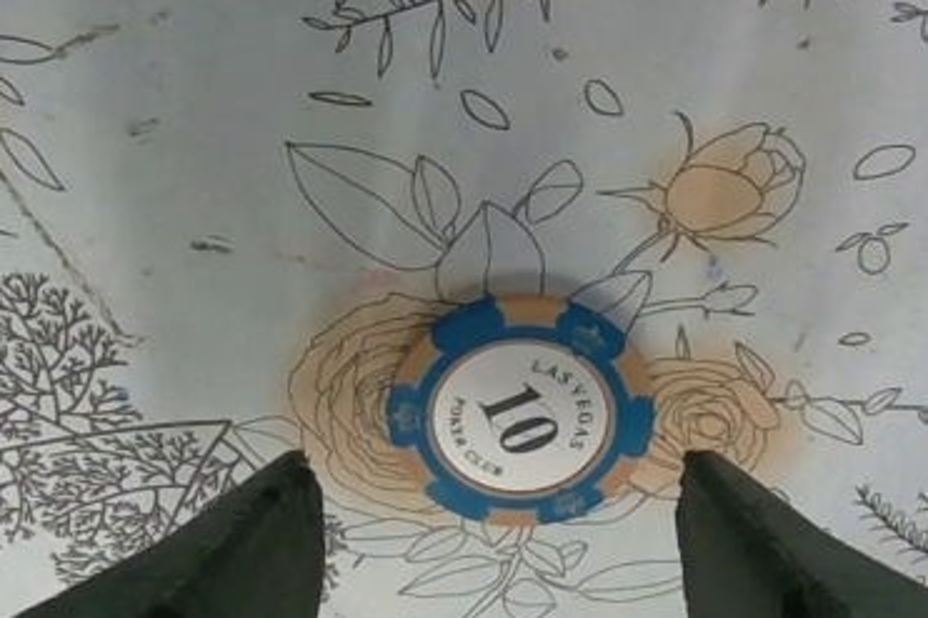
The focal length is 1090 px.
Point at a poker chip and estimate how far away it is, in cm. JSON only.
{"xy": [521, 414], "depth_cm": 16.2}
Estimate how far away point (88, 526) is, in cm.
17.4
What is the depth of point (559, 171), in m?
0.147
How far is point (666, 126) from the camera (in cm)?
14.4
